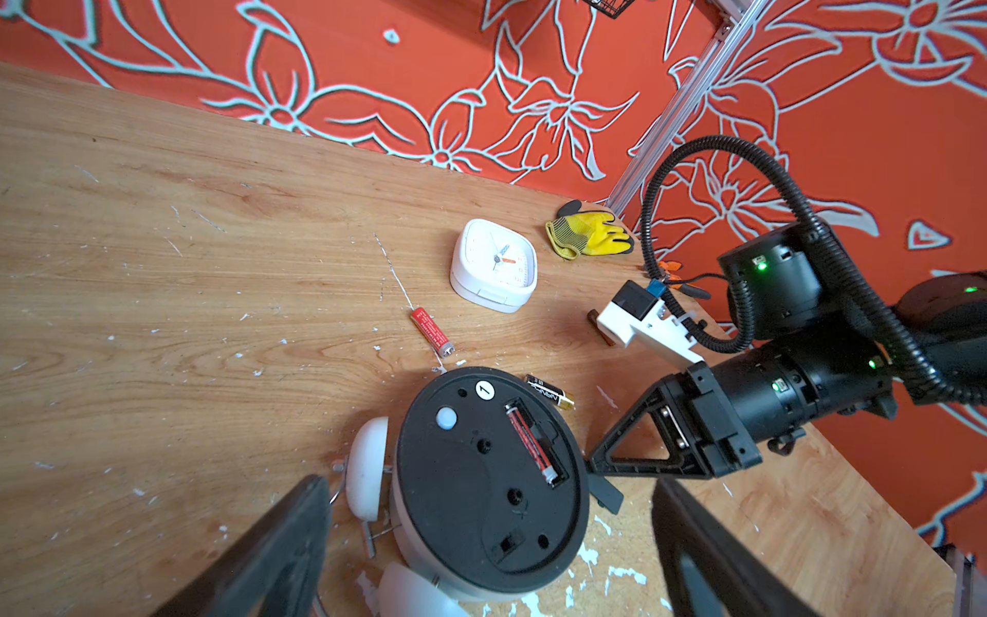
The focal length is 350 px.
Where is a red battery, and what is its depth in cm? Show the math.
Position in the image: (426, 324)
Endpoints: (414, 310), (449, 354)
Span in pixels = √((449 - 414)² + (354 - 310)²) = 56 px
Physical span ≈ 4.9 cm
Distance = focal length · physical span / span in pixels = 350 · 4.9 / 56 = 30.6 cm
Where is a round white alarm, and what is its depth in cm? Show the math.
Position in the image: (495, 260)
Endpoints: (454, 251), (536, 283)
Span in pixels = √((536 - 454)² + (283 - 251)²) = 88 px
Physical span ≈ 9.2 cm
Distance = focal length · physical span / span in pixels = 350 · 9.2 / 88 = 36.6 cm
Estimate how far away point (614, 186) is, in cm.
83.9
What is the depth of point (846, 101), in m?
0.535
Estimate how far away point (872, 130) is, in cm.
51.2
